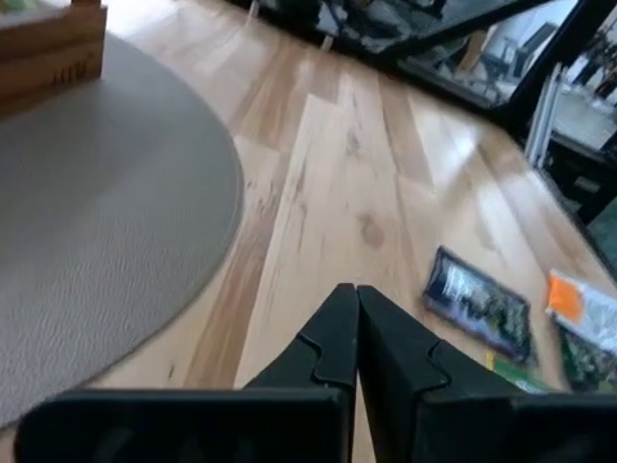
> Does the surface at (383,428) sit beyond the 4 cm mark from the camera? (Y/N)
Y
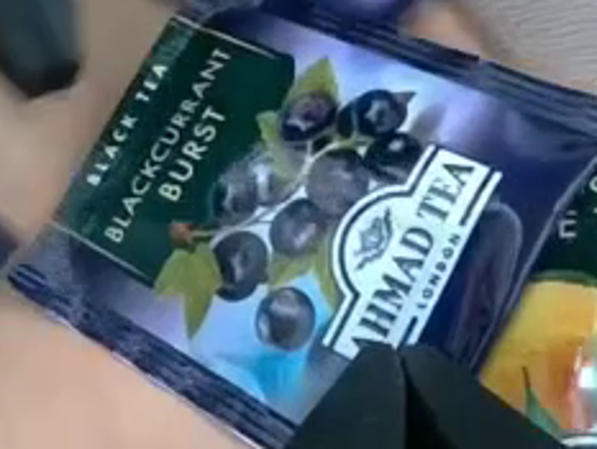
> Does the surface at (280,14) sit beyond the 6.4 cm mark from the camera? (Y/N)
Y
